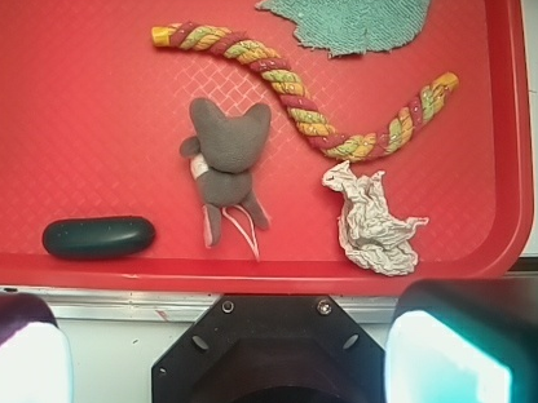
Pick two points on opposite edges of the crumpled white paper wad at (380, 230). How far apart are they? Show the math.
True size ≈ 8.0 cm
Opposite edges: (326, 171), (414, 267)
Size in the image = √((414 - 326)² + (267 - 171)²) = 130 px
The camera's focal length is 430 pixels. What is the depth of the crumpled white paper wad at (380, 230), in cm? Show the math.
Depth = focal length · true size / size in the image = 430 · 8.0 / 130 = 26.5 cm
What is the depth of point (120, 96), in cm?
28.8
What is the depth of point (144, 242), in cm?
27.1
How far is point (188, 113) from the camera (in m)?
0.286
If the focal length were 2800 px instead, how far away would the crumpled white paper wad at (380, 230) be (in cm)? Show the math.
Depth = focal length · true size / size in the image = 2800 · 8.0 / 130 = 172.3 cm
